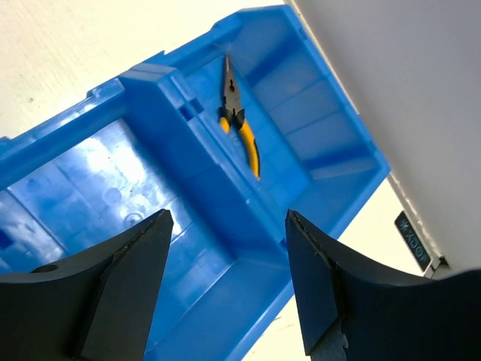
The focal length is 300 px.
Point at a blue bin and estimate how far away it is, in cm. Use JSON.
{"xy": [140, 148], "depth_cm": 31.2}
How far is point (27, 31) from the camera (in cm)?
27.9
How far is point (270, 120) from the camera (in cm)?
38.8
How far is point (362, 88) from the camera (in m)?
0.46
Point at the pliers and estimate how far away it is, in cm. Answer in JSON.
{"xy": [233, 113], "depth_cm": 35.4}
